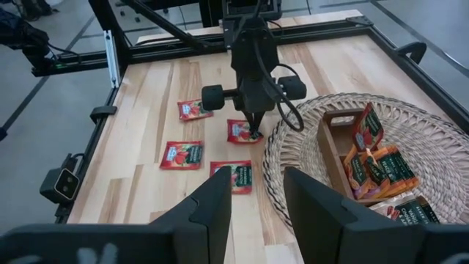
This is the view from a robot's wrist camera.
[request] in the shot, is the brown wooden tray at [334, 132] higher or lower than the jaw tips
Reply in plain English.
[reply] In the shot, the brown wooden tray at [334, 132] appears higher than the jaw tips.
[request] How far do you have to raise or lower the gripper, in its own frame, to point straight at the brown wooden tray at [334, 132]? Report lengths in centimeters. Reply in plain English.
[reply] The gripper's vertical error to the brown wooden tray at [334, 132], expressed in its own frame, is 9.4 cm down.
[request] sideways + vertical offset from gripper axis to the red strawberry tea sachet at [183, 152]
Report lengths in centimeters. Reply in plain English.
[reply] You'd move 11.1 cm to the left and 14.2 cm down.
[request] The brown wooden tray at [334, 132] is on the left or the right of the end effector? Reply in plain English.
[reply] Confirmed: right.
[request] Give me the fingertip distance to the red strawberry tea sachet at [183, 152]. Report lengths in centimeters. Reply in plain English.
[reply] Close to 36.9 cm.
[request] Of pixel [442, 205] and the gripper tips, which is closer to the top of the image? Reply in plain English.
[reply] The gripper tips are closer to the top edge than pixel [442, 205].
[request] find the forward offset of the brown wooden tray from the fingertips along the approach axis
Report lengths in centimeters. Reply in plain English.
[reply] About 30.8 cm along the axis.
